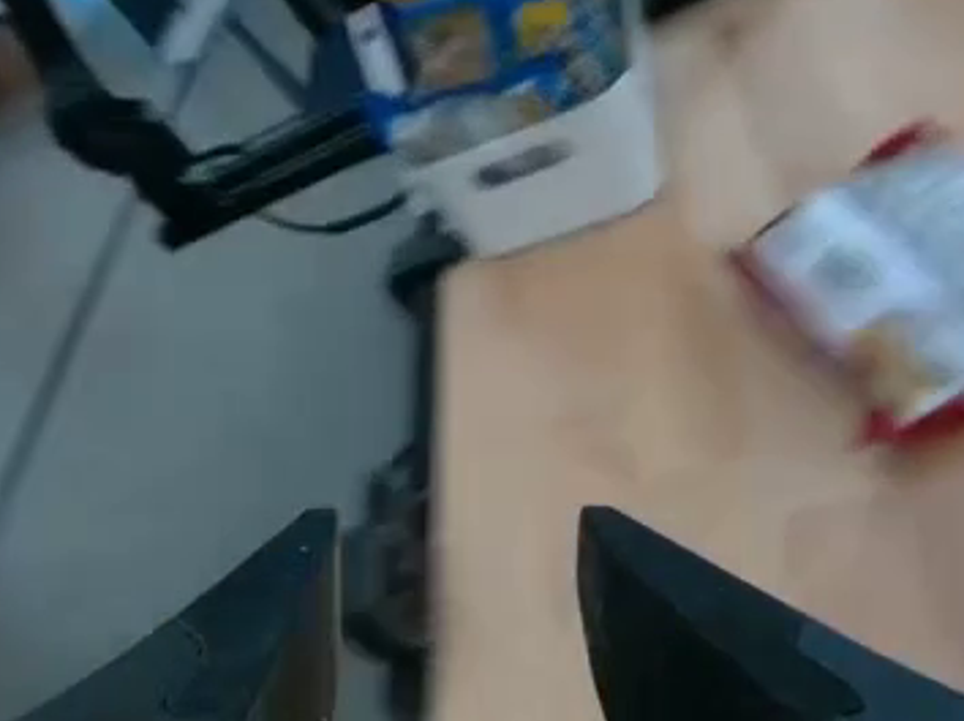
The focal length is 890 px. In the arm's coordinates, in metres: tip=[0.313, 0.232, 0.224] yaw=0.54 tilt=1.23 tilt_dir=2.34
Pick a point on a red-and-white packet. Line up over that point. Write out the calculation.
Red-and-white packet: pixel (938, 303)
Spot straight below the gripper: below the picture
Offset right in the picture ≈ 0.105 m
Offset up in the picture ≈ 0.190 m
Picture right, in the arm's axes = (cos(yaw), sin(yaw)) = (cos(0.54), sin(0.54)) = (0.858, 0.514)
Picture up, in the arm's axes = (-sin(yaw), cos(yaw)) = (-0.514, 0.858)
Move = offset right × picture right + offset up × picture up = 0.105 × (0.858, 0.514) + 0.190 × (-0.514, 0.858) = (-0.008, 0.217) m
Target = tip + move = (0.313, 0.232) + (-0.008, 0.217) = (0.305, 0.449) m
Length of the move = √((-0.008)² + 0.217²) = 0.217 m
Lined up before the move (within 0.02 m)? 0.217 ≥ 0.02, so no
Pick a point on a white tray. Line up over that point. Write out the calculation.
White tray: pixel (543, 153)
Spot straight below the gripper: below the picture
Offset right in the picture ≈ -0.016 m
Offset up in the picture ≈ 0.364 m
Picture right, in the arm's axes = (cos(yaw), sin(yaw)) = (cos(0.54), sin(0.54)) = (0.858, 0.514)
Picture up, in the arm's axes = (-sin(yaw), cos(yaw)) = (-0.514, 0.858)
Move = offset right × picture right + offset up × picture up = -0.016 × (0.858, 0.514) + 0.364 × (-0.514, 0.858) = (-0.201, 0.304) m
Target = tip + move = (0.313, 0.232) + (-0.201, 0.304) = (0.112, 0.536) m
Length of the move = √((-0.201)² + 0.304²) = 0.364 m
Lined up before the move (within 0.02 m)? 0.364 ≥ 0.02, so no
